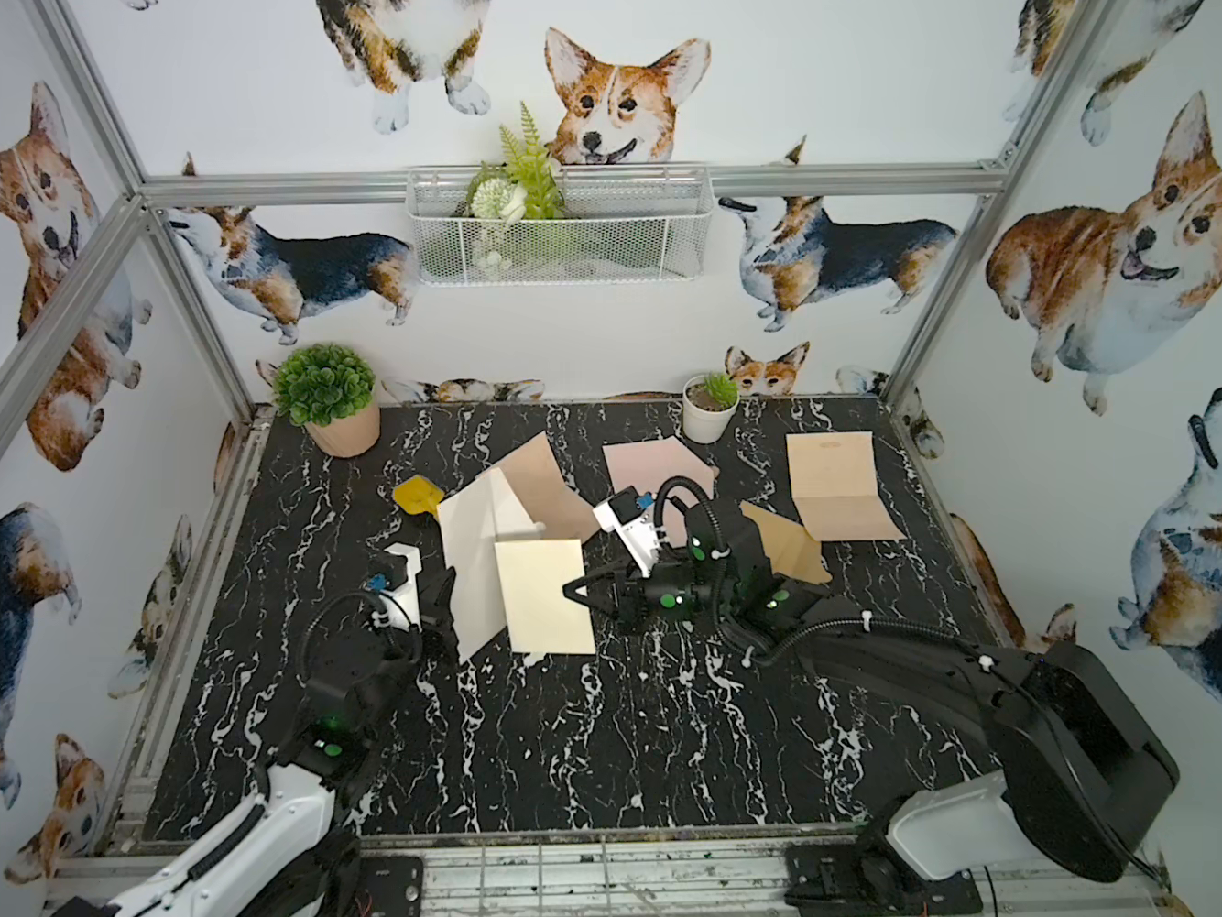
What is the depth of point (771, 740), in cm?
86.7
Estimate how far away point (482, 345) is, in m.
1.204
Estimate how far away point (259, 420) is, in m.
1.252
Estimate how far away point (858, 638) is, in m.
0.572
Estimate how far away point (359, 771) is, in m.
0.629
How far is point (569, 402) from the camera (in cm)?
126.4
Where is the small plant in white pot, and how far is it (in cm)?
(710, 399), 113.1 cm
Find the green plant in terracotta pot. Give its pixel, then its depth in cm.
(326, 390), 103.6 cm
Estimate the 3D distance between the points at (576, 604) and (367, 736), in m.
0.262
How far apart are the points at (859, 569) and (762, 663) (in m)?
0.480
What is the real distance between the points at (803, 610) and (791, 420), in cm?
66.5
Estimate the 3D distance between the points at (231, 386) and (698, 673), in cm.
90.5
